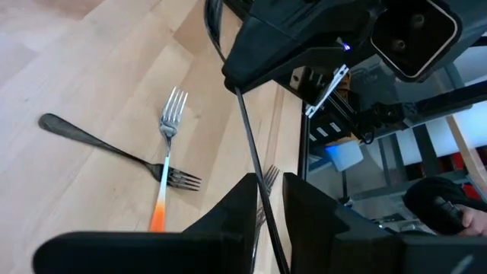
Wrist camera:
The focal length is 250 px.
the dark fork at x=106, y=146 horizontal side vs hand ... left
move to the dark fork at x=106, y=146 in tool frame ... left 6.3 inches, then down 1.6 inches, then forward 5.9 inches
